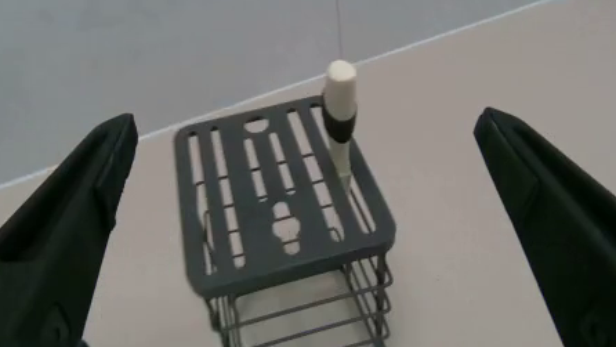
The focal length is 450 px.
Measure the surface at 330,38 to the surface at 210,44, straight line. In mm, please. Roughly 206 mm.
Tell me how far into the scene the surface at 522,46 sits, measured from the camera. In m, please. Roughly 0.764 m.
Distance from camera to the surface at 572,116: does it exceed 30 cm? Yep.
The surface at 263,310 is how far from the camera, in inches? Roughly 17.7 in.
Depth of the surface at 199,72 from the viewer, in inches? Roughly 27.7 in.
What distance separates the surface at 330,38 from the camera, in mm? Roughly 761 mm.
